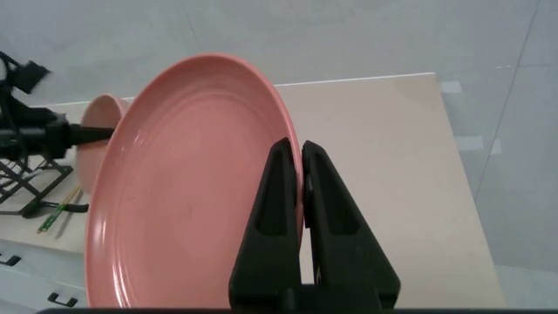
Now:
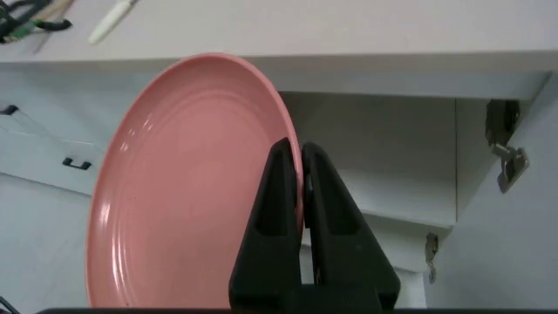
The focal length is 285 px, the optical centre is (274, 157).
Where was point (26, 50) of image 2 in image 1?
[48, 235]
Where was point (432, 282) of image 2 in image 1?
out of view
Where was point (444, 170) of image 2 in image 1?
out of view
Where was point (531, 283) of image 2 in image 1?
out of view
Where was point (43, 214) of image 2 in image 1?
out of view
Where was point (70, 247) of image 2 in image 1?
out of view
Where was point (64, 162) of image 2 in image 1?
[50, 297]
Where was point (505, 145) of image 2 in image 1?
out of view
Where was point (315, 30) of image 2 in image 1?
hidden
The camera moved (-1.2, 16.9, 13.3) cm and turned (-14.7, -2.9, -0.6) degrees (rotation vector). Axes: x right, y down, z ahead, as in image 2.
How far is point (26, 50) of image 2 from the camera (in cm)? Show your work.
Same point in image 1: (48, 235)
Lens distortion: small
Corrected for the turn = (48, 235) rotated by (14.7, 2.9, 0.6) degrees = (77, 156)
Parallax in y = 156 - 50 = 106 px
Pixels from centre = 156 - 157 = -1 px
Depth = (focal length × move down - pixels from centre × move ahead) / parallax = (285 × 16.9 - (-1) × 13.3) / 106 = (4816.5 - (-13.3)) / 106 = 4829.8 / 106 = 45.6 cm
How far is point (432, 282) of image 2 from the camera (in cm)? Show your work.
Same point in image 1: out of view, so can't triangulate
Depth by eye ≈ 59.5 cm
